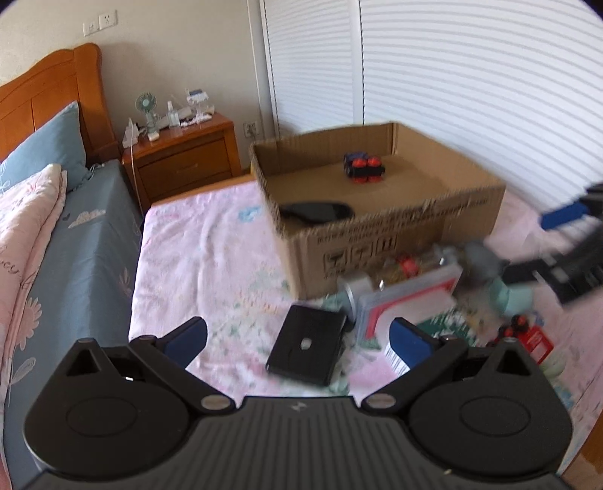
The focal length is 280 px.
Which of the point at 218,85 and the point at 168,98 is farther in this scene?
the point at 218,85

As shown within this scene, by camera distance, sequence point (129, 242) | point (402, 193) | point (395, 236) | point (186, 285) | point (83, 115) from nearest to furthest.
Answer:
point (395, 236), point (186, 285), point (402, 193), point (129, 242), point (83, 115)

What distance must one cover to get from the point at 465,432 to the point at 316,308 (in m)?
0.196

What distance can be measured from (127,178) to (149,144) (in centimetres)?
16.7

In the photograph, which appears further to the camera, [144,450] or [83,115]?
[83,115]

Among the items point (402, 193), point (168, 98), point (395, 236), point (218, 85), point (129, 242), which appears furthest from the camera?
point (218, 85)

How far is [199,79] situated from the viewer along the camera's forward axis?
3.830 ft

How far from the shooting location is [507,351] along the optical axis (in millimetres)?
72

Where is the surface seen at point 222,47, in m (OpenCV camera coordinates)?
(-0.389, -1.056, 1.114)

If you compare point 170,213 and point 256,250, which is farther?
point 170,213

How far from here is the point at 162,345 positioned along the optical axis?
8.9cm

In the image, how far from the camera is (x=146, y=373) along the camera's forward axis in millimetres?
72

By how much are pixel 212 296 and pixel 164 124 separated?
1171mm

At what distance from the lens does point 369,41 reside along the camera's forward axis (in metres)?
0.611

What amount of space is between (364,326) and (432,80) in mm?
620

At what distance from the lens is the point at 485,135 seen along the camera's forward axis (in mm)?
465

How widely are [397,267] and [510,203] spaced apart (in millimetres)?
286

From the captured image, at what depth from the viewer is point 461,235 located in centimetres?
25.9

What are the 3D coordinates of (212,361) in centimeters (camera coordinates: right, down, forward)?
(-7.1, 9.0, 21.5)

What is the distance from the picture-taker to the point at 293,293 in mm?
249

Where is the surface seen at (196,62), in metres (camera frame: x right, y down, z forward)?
(-0.511, -0.960, 1.100)

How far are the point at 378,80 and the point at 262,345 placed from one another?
2.511 ft

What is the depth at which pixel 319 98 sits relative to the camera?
1007 mm
